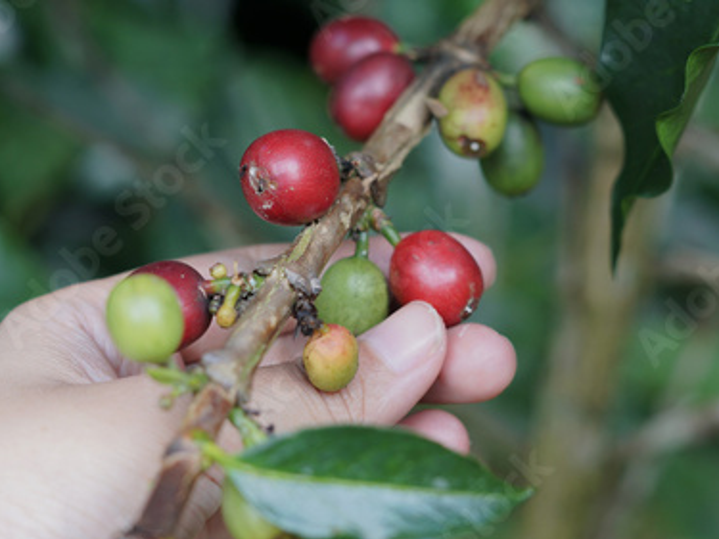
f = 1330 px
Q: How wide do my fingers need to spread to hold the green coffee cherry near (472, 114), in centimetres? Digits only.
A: 1.1
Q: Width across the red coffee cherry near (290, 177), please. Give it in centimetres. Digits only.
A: 1.5
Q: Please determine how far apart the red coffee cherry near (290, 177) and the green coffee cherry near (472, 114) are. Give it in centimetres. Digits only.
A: 3.9
